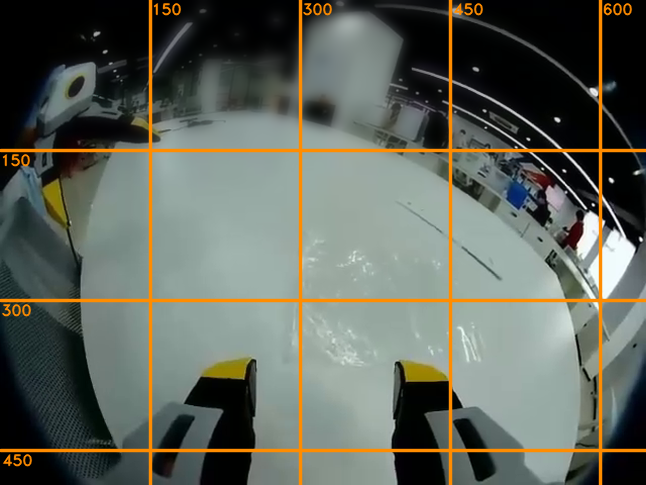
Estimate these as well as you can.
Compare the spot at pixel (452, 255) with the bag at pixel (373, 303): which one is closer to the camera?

the bag at pixel (373, 303)

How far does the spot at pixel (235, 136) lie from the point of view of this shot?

24.3 inches

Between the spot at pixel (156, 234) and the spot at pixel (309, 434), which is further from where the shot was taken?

the spot at pixel (156, 234)

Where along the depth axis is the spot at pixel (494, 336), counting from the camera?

8.4 inches

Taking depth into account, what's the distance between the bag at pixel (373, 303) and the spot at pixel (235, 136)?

28.3 inches

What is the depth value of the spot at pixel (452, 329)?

8.4 inches

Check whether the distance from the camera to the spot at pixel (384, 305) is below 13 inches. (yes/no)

yes

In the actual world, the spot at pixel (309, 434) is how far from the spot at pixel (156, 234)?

11.3 inches

